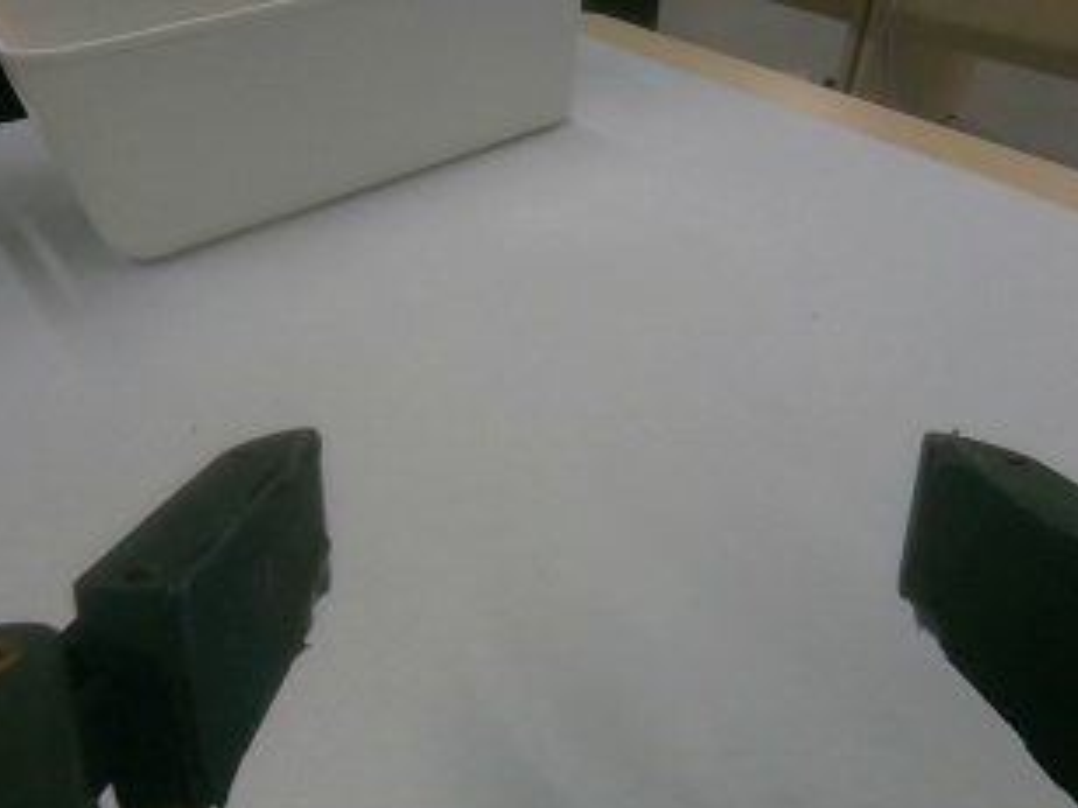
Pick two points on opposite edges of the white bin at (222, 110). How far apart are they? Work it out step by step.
True size ≈ 23.5 cm
Edge pixels: (40, 129), (537, 129)
Apparent size = 537 - 40 = 497 px
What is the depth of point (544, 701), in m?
0.194
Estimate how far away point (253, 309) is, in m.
0.318
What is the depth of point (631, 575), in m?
0.222
